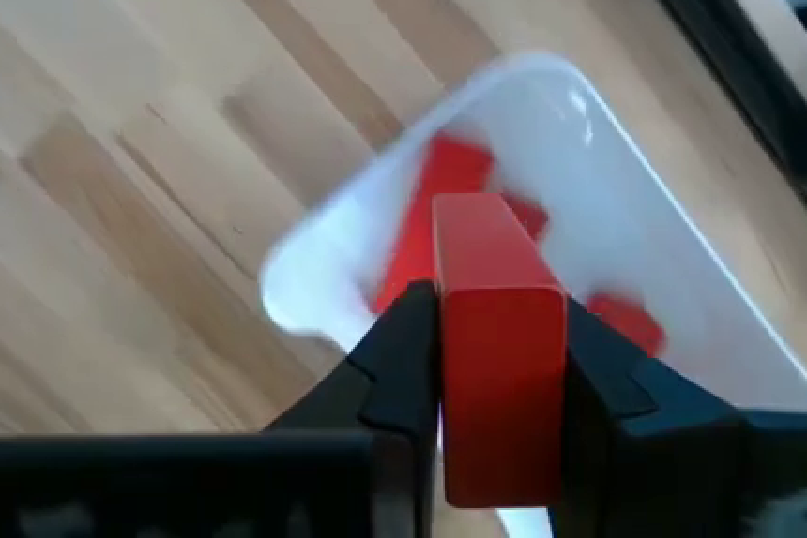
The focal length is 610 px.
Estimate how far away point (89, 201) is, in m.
0.294
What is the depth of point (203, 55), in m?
0.277
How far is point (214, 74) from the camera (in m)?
0.280
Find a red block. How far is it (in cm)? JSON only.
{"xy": [502, 291], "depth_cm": 7.2}
